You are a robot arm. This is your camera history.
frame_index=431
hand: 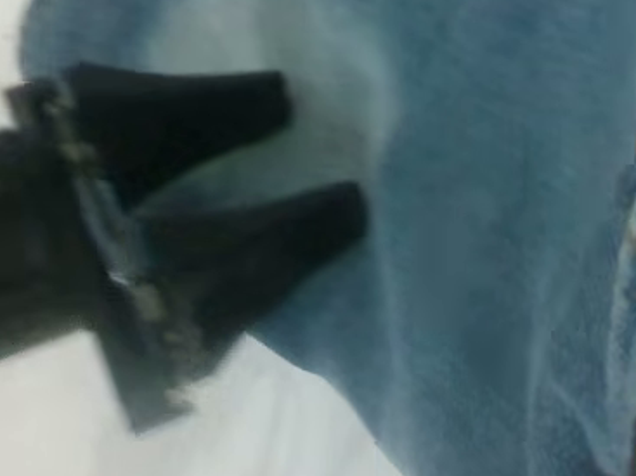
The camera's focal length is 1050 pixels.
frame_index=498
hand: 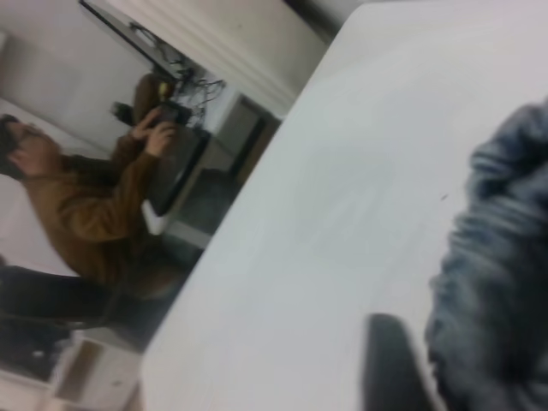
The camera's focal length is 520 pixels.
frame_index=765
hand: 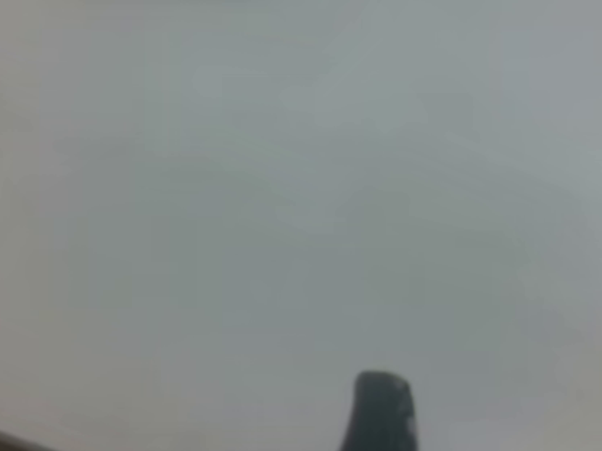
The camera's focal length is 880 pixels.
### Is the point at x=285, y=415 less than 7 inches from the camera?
no

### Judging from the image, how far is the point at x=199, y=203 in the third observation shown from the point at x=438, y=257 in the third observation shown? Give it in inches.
My estimate is 4.8 inches.

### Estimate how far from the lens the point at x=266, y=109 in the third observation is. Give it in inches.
18.5 inches from the camera.

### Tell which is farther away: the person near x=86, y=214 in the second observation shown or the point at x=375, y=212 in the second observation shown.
The person near x=86, y=214 in the second observation shown is the more distant one.

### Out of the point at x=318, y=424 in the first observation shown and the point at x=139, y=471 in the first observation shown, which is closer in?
The point at x=318, y=424 in the first observation shown is closer to the camera.

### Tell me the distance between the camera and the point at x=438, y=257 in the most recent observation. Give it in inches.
The depth is 16.9 inches.

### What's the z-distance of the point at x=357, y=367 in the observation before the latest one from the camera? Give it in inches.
Looks like 14.1 inches.

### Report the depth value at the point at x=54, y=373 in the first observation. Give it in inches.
About 20.0 inches from the camera.

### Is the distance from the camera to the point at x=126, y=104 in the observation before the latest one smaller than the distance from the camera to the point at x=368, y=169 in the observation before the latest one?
no

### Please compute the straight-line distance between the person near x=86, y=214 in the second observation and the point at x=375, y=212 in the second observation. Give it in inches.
Roughly 58.6 inches.

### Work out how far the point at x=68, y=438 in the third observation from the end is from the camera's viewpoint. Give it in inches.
Around 19.4 inches.

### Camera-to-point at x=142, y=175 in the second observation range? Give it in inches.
Approximately 81.5 inches.

